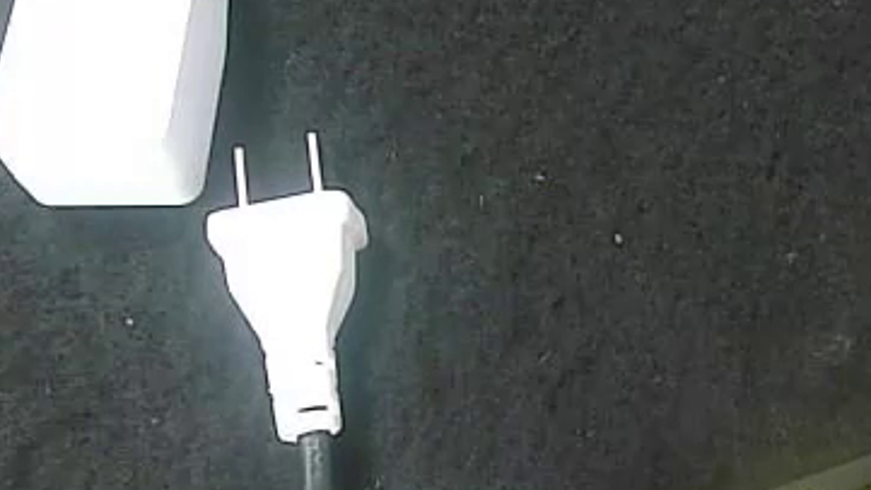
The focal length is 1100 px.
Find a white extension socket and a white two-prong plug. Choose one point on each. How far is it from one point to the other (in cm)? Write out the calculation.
White extension socket: at (100, 112), depth: about 18.5 cm
White two-prong plug: at (288, 249), depth: about 18.0 cm
Difference across the image: about 4.0 cm
Depth difference = 18.5 - 18.0 = 0.5 cm
Distance = sqrt(difference across the image^2 + depth difference^2) = sqrt(4.0^2 + 0.5^2) = 4.0 cm
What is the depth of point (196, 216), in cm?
20.0
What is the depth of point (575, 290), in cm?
19.1
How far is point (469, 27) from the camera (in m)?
0.213
